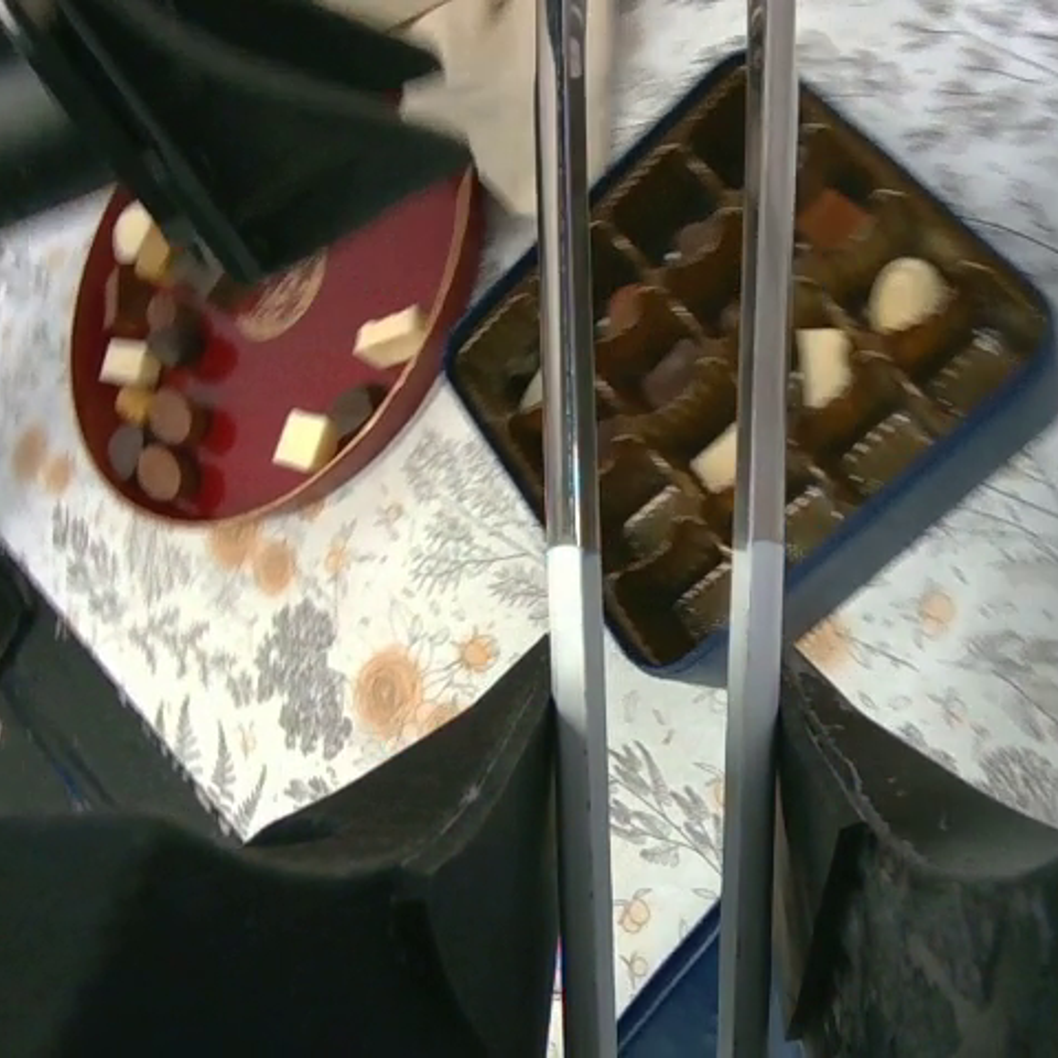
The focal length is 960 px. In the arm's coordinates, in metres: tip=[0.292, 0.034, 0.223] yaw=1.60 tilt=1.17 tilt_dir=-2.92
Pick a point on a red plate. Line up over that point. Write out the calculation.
Red plate: at (276, 364)
Going straight down, the gripper lands at: (931, 727)
Gap right in the image ~ -0.340 m
Gap up in the image ~ 0.208 m
Image right, in the arm's axes = (cos(yaw), sin(yaw)) = (cos(1.60), sin(1.60)) = (-0.029, 1.000)
Image up, in the arm's axes = (-sin(yaw), cos(yaw)) = (-1.000, -0.029)
Move = gap right * image right + gap up * image up = -0.340 * (-0.029, 1.000) + 0.208 * (-1.000, -0.029) = (-0.198, -0.346) m
New position = tip + move = (0.292, 0.034) + (-0.198, -0.346) = (0.094, -0.312) m
Distance to move = sqrt((-0.198)**2 + (-0.346)**2) = 0.399 m
Already lined up (within 0.02 m)? 0.399 >= 0.02, so no
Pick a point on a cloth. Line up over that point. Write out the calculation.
Cloth: at (472, 100)
Going straight down, the gripper lands at: (931, 727)
Gap right in the image ~ -0.181 m
Gap up in the image ~ 0.292 m
Image right, in the arm's axes = (cos(yaw), sin(yaw)) = (cos(1.60), sin(1.60)) = (-0.029, 1.000)
Image up, in the arm's axes = (-sin(yaw), cos(yaw)) = (-1.000, -0.029)
Move = gap right * image right + gap up * image up = -0.181 * (-0.029, 1.000) + 0.292 * (-1.000, -0.029) = (-0.287, -0.189) m
New position = tip + move = (0.292, 0.034) + (-0.287, -0.189) = (0.005, -0.155) m
Distance to move = sqrt((-0.287)**2 + (-0.189)**2) = 0.344 m
Already lined up (within 0.02 m)? 0.344 >= 0.02, so no
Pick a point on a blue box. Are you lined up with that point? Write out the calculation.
Blue box: at (900, 497)
Going straight down, the gripper lands at: (931, 727)
Gap right in the image ~ 0.004 m
Gap up in the image ~ 0.072 m
Image right, in the arm's axes = (cos(yaw), sin(yaw)) = (cos(1.60), sin(1.60)) = (-0.029, 1.000)
Image up, in the arm's axes = (-sin(yaw), cos(yaw)) = (-1.000, -0.029)
Move = gap right * image right + gap up * image up = 0.004 * (-0.029, 1.000) + 0.072 * (-1.000, -0.029) = (-0.072, 0.002) m
New position = tip + move = (0.292, 0.034) + (-0.072, 0.002) = (0.220, 0.036) m
Distance to move = sqrt((-0.072)**2 + 0.002**2) = 0.072 m
Lined up (within 0.02 m)? 0.072 >= 0.02, so no
